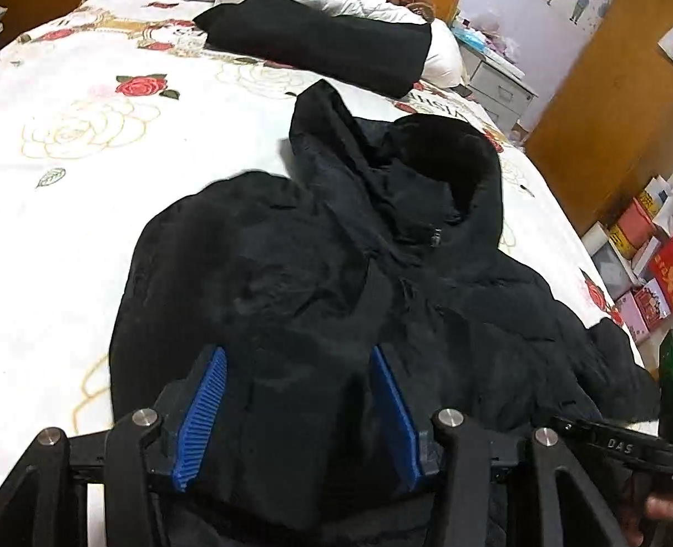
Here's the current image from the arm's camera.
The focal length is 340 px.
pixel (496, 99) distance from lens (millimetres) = 1310
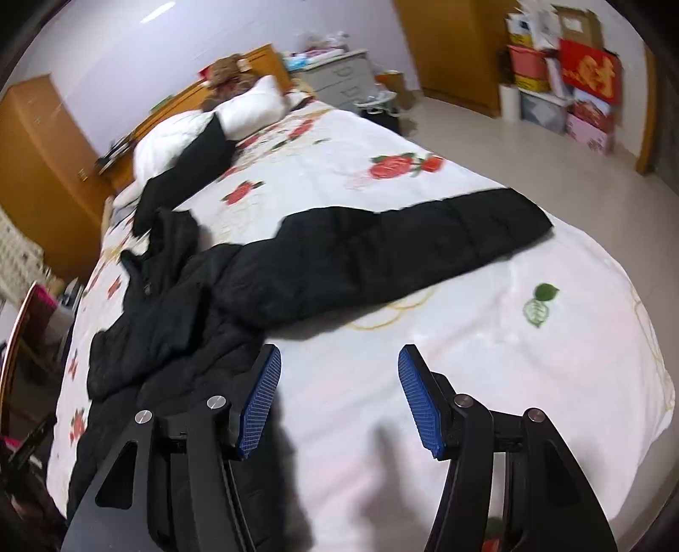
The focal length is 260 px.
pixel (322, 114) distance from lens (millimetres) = 819
